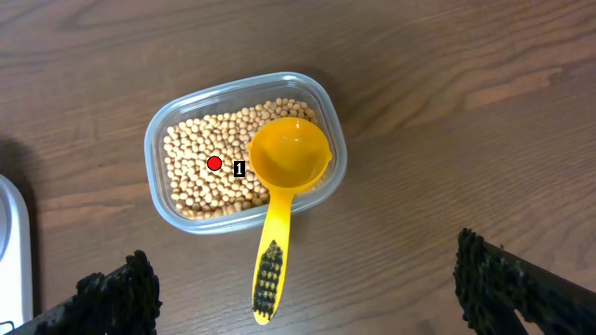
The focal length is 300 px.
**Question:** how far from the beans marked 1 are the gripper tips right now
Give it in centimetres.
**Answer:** Roughly 19.4 centimetres

